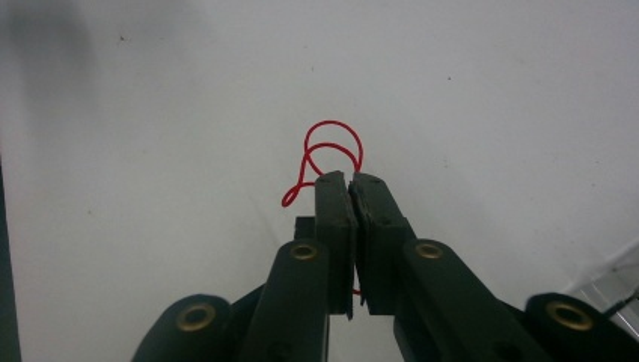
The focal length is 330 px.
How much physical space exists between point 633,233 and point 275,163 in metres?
0.188

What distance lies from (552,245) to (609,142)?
0.268ft

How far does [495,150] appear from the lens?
18.7 centimetres

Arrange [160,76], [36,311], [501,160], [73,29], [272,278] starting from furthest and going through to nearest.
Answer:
[73,29] → [160,76] → [501,160] → [36,311] → [272,278]

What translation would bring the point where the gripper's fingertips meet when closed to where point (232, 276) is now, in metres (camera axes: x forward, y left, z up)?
(0.042, 0.049, -0.039)

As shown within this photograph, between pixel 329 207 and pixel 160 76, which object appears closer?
pixel 329 207

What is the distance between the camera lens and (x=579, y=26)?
0.778ft

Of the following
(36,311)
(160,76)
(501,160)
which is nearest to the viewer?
(36,311)

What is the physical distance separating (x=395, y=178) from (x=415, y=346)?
4.73 inches

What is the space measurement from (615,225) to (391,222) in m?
0.163

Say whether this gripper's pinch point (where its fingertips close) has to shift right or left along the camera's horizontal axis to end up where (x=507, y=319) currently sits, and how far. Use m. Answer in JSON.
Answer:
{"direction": "right", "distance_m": 0.022}

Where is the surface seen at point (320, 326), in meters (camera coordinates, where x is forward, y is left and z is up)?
(0.053, 0.000, -0.024)

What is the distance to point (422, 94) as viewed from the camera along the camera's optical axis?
0.207m

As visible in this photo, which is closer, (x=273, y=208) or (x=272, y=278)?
(x=272, y=278)

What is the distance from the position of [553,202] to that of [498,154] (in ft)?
0.123

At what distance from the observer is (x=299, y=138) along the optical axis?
191mm

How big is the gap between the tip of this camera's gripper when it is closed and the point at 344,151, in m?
0.078

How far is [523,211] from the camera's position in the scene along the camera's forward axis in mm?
170

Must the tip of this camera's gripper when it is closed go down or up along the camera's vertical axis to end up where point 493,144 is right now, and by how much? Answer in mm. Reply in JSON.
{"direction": "up", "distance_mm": 28}

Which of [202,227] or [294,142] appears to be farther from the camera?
[294,142]

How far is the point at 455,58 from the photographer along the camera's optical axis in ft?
0.729

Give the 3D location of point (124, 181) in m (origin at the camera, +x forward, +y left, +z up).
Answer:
(0.178, 0.106, -0.001)

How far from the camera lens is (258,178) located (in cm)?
17.8

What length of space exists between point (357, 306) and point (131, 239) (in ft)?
0.379

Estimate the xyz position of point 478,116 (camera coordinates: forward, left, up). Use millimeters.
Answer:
(199, -97, 39)

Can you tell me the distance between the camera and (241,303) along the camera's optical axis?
0.067 m

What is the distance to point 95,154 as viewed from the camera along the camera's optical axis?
186mm
